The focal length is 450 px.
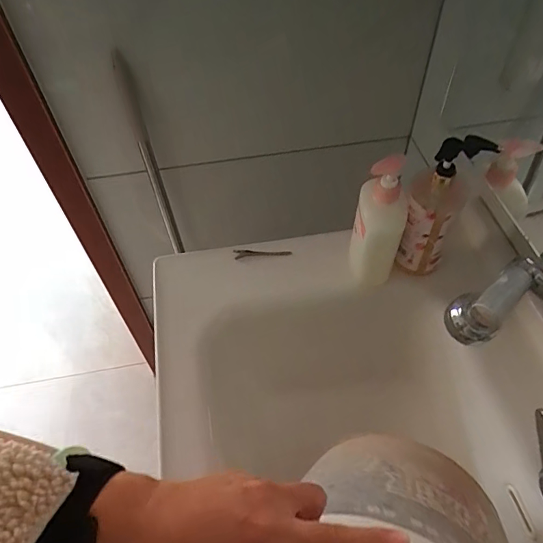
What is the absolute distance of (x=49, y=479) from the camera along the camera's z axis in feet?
0.864

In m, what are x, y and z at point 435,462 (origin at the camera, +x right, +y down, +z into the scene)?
(0.167, 0.195, 0.455)

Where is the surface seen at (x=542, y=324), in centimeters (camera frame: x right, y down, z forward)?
(31.1, 6.1, 51.3)

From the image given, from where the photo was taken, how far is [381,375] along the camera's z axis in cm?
64.5

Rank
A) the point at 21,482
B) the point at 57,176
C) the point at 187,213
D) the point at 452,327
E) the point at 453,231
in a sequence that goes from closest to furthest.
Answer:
the point at 21,482 → the point at 452,327 → the point at 453,231 → the point at 57,176 → the point at 187,213

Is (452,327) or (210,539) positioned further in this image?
(452,327)

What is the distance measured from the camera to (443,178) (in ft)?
1.749

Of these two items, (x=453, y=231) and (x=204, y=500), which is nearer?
(x=204, y=500)

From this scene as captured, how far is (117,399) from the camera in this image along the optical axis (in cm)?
150.0

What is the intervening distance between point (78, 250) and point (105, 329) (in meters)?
0.380

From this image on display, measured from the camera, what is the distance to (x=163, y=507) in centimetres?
27.2

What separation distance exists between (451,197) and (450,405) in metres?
0.276

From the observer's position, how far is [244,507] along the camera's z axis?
0.273 m

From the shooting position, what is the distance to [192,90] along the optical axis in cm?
72.8

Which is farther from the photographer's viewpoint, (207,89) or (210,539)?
(207,89)

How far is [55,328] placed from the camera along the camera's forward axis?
70.47 inches

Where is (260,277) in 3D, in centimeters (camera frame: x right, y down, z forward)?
(-1.6, 0.9, 66.7)

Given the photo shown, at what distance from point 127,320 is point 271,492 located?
0.947m

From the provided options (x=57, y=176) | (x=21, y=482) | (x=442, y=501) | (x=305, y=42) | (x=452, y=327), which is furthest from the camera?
(x=57, y=176)

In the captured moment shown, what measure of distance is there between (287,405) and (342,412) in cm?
8.0

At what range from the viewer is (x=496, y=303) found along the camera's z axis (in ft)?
1.316

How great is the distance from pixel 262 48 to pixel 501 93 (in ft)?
1.938

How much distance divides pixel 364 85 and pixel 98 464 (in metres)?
0.728
